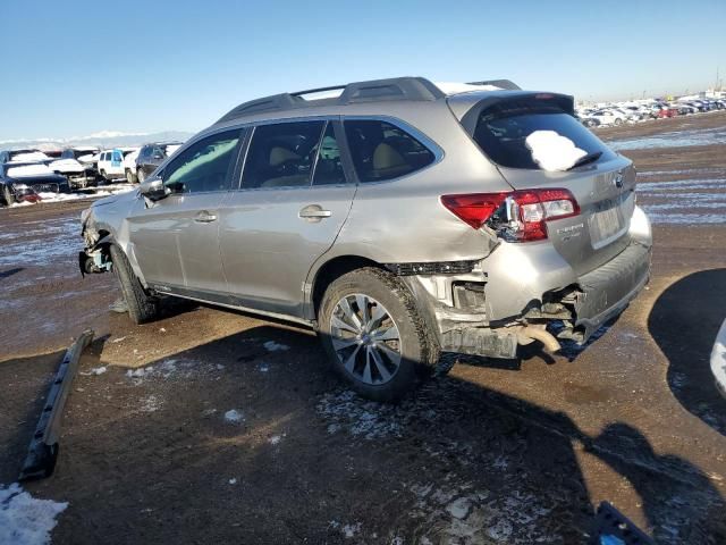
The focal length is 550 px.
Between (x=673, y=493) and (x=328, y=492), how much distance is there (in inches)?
63.7

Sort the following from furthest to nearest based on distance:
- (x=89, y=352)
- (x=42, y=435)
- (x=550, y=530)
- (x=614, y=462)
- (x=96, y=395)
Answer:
(x=89, y=352) → (x=96, y=395) → (x=42, y=435) → (x=614, y=462) → (x=550, y=530)

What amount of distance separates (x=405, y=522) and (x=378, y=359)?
1.21m

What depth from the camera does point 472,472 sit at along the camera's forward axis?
9.12 ft

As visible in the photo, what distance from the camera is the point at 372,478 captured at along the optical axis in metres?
2.81

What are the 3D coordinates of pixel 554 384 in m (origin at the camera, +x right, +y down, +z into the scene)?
(1.28, 0.75, 3.66)

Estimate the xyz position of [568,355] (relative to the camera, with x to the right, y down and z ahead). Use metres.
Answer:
(1.53, 0.62, 4.06)

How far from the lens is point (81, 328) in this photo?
5.64 meters

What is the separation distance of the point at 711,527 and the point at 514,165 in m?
1.93

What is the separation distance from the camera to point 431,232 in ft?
10.1

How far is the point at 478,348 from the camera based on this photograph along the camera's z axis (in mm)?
3119

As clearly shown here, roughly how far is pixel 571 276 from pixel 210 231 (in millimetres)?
2714

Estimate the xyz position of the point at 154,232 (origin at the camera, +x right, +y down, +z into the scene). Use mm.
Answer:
(-1855, -359, 4883)

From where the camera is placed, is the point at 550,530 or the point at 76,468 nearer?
the point at 550,530

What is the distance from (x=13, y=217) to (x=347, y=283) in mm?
16827

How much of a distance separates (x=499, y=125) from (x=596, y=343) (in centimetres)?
201

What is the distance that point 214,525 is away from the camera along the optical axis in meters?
2.58

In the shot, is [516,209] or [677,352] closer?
[516,209]

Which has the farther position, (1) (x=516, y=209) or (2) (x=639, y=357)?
(2) (x=639, y=357)

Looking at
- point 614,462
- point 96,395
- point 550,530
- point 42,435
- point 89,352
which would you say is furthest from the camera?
point 89,352

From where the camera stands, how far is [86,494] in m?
2.89

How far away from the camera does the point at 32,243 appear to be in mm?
11477

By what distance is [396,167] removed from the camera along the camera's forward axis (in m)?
3.33
